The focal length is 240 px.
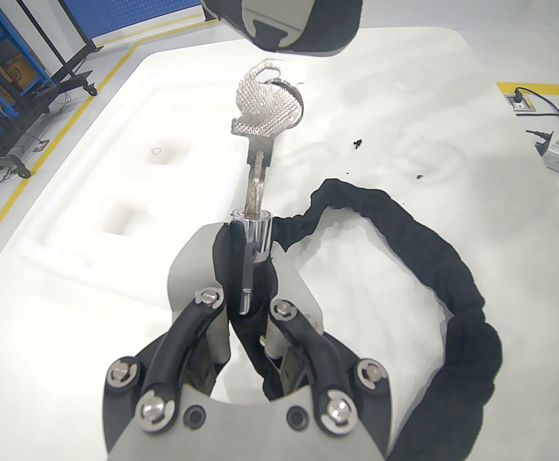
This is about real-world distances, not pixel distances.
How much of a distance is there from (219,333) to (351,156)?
248mm

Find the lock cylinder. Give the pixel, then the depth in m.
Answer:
(255, 225), 0.107 m

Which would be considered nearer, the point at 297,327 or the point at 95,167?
the point at 297,327

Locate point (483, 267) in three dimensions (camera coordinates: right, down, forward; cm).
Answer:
(15.8, 2.9, 19.6)

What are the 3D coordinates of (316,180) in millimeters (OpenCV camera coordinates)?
(38, -52, 261)

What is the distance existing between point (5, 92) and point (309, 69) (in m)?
3.02

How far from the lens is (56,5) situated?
2.21m

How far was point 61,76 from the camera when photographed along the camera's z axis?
7.316ft

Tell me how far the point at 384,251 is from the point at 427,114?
0.664ft

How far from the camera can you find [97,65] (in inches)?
91.83

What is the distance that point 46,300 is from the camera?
202 millimetres

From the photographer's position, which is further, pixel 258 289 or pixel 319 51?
pixel 258 289

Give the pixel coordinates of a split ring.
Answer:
(296, 95)

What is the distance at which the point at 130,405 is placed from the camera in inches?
2.17

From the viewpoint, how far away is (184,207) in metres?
0.21

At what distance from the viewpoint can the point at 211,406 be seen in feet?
0.18

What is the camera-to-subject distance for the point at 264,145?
10.3 cm

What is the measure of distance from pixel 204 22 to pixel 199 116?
295.2cm
